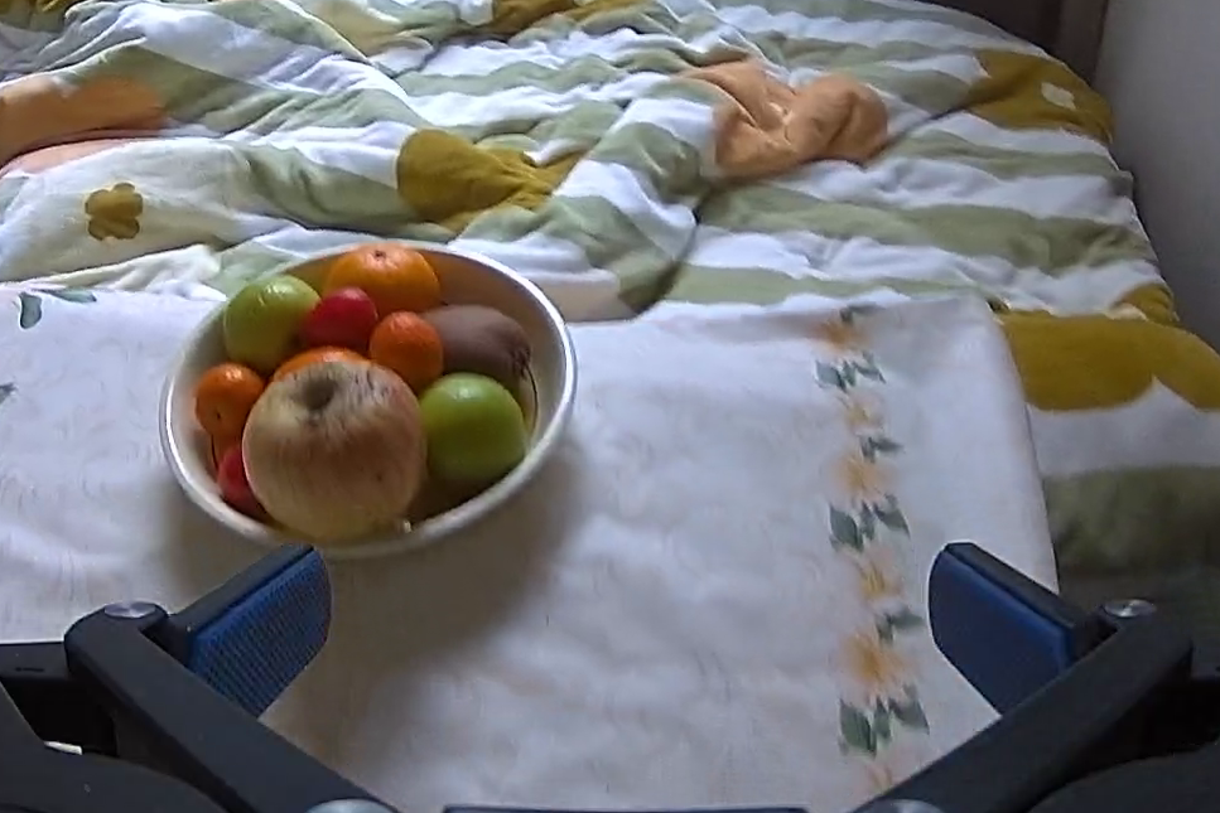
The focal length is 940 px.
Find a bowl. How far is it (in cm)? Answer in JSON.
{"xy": [472, 280], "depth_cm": 47.5}
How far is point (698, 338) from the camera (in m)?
0.502
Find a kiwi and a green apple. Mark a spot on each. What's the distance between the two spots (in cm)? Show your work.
Kiwi: pixel (480, 343), depth ≈ 41.8 cm
Green apple: pixel (472, 422), depth ≈ 37.7 cm
Offset in the image plane ≈ 3.2 cm
Depth offset = 41.8 - 37.7 = 4.1 cm
Distance = √(offset in the image plane² + depth offset²) = √(3.2² + 4.1²) = 5.2 cm
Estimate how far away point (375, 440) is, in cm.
32.4
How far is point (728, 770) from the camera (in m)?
0.316
